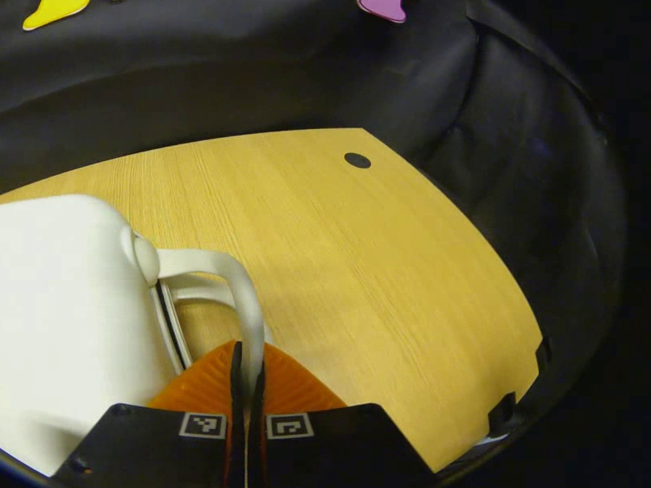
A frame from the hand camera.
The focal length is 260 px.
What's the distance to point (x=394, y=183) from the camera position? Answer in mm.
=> roughly 491 mm
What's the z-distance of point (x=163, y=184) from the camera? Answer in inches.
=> roughly 12.5 in
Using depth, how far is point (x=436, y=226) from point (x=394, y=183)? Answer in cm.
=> roughly 12.6 cm
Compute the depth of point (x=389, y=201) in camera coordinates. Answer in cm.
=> roughly 44.6 cm
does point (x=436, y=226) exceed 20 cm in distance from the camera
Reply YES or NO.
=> YES
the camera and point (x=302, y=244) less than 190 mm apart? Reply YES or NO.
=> NO
